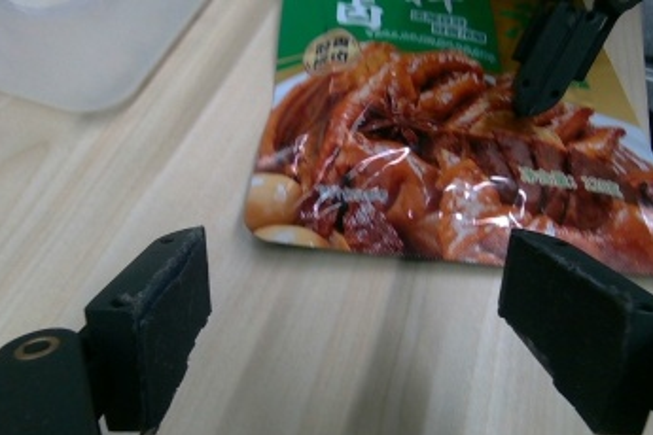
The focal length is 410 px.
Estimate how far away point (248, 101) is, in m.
0.18
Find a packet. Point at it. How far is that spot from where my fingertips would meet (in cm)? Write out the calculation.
Where the fingertips would meet: pixel (355, 254), depth ≈ 11.4 cm
Packet: pixel (404, 171), depth ≈ 15.1 cm
Forward = object depth - fingertip depth = 15.1 - 11.4 = 3.7 cm
Right of the fingertips ≈ 2.1 cm
Down from the fingertips ≈ -2.8 cm
Total distance = √(forward² + right² + down²) = √(3.7² + 2.1² + (-2.8)²) = 5.1 cm
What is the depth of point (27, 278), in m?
0.14
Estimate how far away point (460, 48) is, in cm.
18.4
